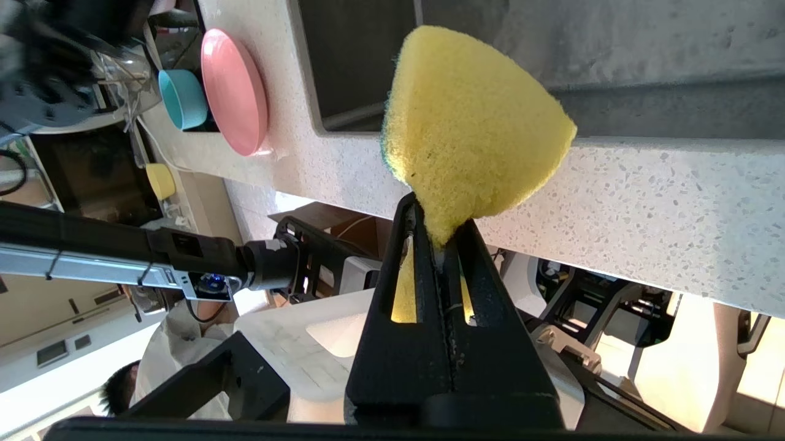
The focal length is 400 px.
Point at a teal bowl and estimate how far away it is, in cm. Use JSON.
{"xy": [181, 89], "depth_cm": 75.2}
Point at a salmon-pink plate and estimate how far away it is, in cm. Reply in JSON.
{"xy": [230, 72], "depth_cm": 66.2}
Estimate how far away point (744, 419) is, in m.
1.034
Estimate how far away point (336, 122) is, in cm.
55.5
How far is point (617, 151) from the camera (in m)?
0.269
